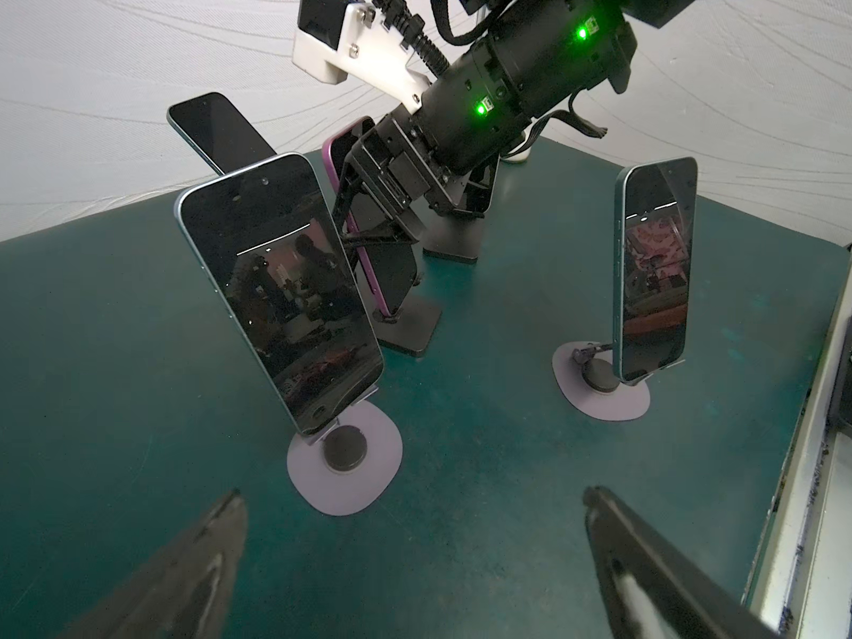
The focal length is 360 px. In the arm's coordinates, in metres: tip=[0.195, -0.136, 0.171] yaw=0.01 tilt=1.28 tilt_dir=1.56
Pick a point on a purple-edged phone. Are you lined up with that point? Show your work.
Purple-edged phone: at (386, 262)
Where the gripper would land if it went straight down: (398, 620)
Error right in the picture ≈ -0.016 m
Error up in the picture ≈ 0.222 m
Picture right, in the arm's axes = (cos(yaw), sin(yaw)) = (cos(0.01), sin(0.01)) = (1.000, 0.010)
Picture up, in the arm's axes = (-sin(yaw), cos(yaw)) = (-0.010, 1.000)
Move = error right × picture right + error up × picture up = -0.016 × (1.000, 0.010) + 0.222 × (-0.010, 1.000) = (-0.018, 0.222) m
New position = tip + move = (0.195, -0.136) + (-0.018, 0.222) = (0.177, 0.086) m
Distance to move = √((-0.018)² + 0.222²) = 0.223 m
Lined up (within 0.02 m)? 0.223 ≥ 0.02, so no
